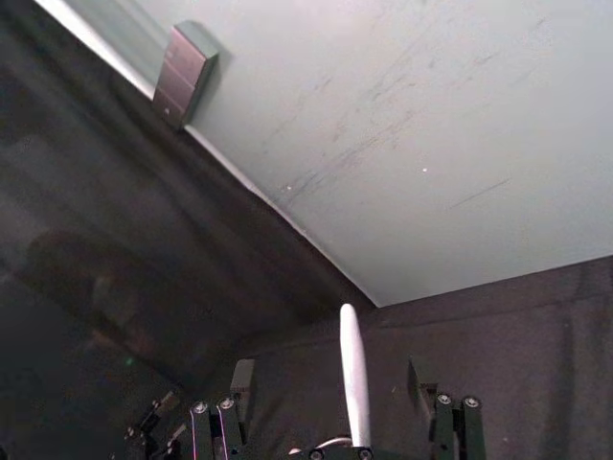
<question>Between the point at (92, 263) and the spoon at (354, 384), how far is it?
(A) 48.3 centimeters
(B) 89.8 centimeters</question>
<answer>B</answer>
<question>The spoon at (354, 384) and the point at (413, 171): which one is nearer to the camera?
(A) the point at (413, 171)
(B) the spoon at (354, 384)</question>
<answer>B</answer>
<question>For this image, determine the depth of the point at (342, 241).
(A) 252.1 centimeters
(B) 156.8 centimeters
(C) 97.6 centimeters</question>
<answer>C</answer>
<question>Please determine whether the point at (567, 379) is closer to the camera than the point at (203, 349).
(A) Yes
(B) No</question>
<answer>A</answer>
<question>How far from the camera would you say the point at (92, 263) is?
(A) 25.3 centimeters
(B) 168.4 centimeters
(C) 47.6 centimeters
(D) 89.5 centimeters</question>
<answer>D</answer>
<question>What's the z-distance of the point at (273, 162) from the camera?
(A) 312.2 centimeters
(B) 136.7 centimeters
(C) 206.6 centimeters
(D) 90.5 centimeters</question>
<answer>D</answer>
